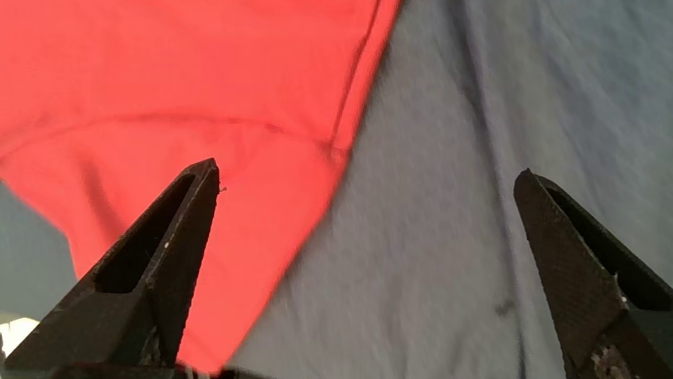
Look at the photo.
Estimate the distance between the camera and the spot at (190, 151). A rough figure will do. about 198 mm
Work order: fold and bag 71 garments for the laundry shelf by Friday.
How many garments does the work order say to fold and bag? The work order says to fold and bag 71 garments.
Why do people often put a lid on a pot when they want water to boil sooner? A lid traps heat and steam, so the water warms up faster.
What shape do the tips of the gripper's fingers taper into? Narrow, blunt-ended wedges.
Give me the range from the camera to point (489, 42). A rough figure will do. about 155 mm
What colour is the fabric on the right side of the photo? The fabric on the right is grey.
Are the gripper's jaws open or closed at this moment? The gripper is open, with a wide gap between its two jaws.
